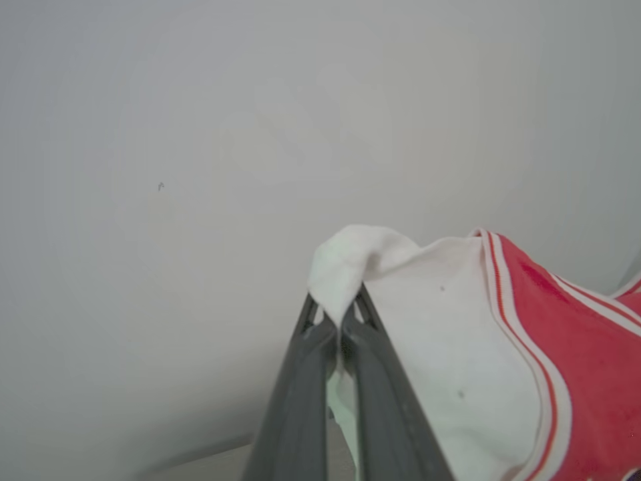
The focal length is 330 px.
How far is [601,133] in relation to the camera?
399 mm

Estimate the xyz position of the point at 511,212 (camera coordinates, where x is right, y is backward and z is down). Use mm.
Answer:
(249, -418, -37)

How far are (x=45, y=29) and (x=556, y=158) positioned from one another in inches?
21.68

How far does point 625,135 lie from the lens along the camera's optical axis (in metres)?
0.400

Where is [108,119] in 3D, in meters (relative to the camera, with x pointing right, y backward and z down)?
(-0.189, -0.298, -0.108)

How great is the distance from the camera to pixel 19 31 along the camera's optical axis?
258 millimetres

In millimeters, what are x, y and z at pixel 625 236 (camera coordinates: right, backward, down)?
(437, -440, -5)

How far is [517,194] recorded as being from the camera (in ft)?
1.374

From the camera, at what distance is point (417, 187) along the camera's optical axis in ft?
1.301

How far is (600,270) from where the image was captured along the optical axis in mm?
476

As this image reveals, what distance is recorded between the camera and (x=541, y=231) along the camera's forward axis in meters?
0.418

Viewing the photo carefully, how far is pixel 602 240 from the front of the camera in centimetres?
43.8

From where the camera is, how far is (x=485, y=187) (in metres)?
0.410
